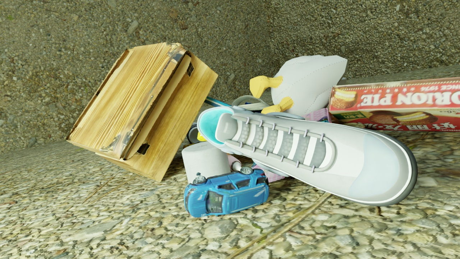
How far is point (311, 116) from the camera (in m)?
0.599
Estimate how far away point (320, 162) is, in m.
0.359
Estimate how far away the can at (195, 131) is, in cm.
105.2
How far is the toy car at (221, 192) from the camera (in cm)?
44.2
